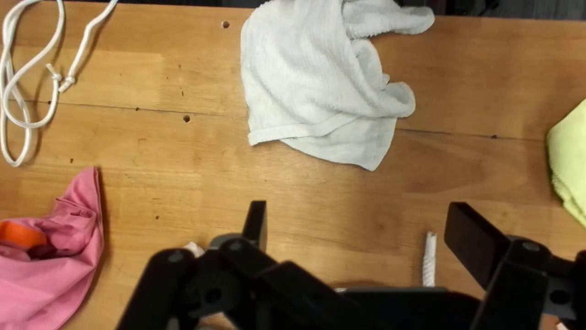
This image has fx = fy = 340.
the depth at the crumpled white cloth near (x=311, y=73)? Answer in a sentence.
Answer: From the lens, the crumpled white cloth near (x=311, y=73) is about 39.3 cm away.
Is the point at (x=472, y=235) less than 22 cm out from the lens?
Answer: yes
What's the 3D distance the crumpled white cloth near (x=311, y=73) to the point at (x=42, y=259)? Answer in a sentence.
Answer: The distance from the crumpled white cloth near (x=311, y=73) to the point at (x=42, y=259) is 39.2 cm.
More than 70 cm between the camera and the pink cloth near (x=59, y=275)?
Answer: no
Which of the point at (x=243, y=239) and the point at (x=544, y=191) is the camera farther from? Answer in a sentence.
Answer: Between the point at (x=243, y=239) and the point at (x=544, y=191), the greater distance from the camera belongs to the point at (x=544, y=191).
